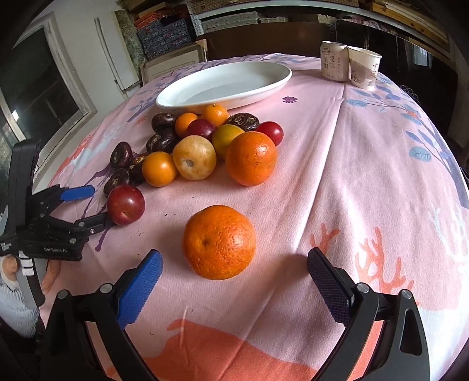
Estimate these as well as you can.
is the orange @ x=251, y=154 thinner than 3 centimetres across
(yes/no)
no

As seen in the photo, which lies farther from the camera: the white plate or the orange @ x=251, y=154? Answer in a sentence.
That would be the white plate.

how far away is the white plate @ x=233, y=85 from the orange @ x=251, y=154
(in cm) Tell me briefly.
Looks like 26.8 centimetres.

What depth would a depth sensor at the camera report for the paper cup @ x=362, y=76? (in cm) Tell me briefly.
Estimated at 22.3 centimetres.

